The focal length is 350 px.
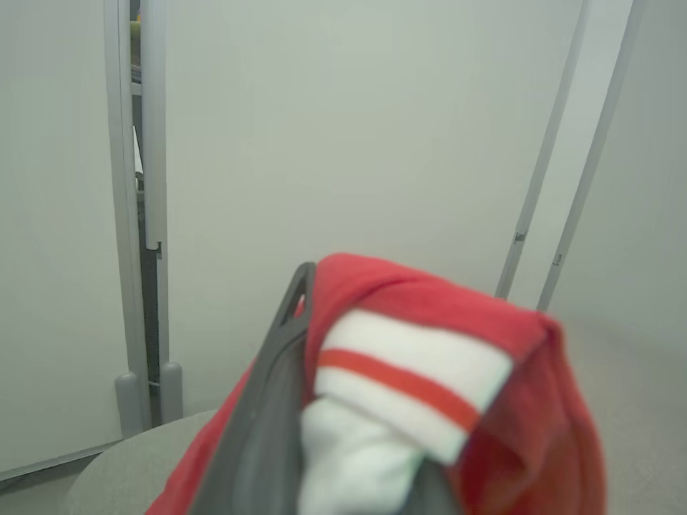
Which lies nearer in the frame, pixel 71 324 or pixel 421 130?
pixel 71 324

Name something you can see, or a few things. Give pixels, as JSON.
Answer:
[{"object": "red garment", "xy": [446, 342]}]

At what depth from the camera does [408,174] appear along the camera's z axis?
828 millimetres

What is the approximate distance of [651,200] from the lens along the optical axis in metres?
0.859

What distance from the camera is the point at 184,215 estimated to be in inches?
23.82

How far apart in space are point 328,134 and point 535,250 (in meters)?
0.842

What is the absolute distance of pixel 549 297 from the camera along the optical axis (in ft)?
3.735

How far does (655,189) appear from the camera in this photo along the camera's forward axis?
2.779 ft

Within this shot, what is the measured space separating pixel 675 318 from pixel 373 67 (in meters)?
0.910

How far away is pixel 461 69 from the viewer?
78.6cm

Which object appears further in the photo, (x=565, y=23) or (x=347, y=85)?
(x=565, y=23)

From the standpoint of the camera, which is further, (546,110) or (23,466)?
(546,110)

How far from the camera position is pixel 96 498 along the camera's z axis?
1.124 ft

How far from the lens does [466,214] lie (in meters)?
0.997

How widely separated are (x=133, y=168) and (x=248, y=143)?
7.56 inches

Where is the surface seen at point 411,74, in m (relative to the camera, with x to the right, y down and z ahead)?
(0.140, -0.381, 0.725)

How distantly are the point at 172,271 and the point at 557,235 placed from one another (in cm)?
108.2

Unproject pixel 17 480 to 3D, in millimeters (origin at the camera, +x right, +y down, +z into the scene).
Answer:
(-660, 453, 646)
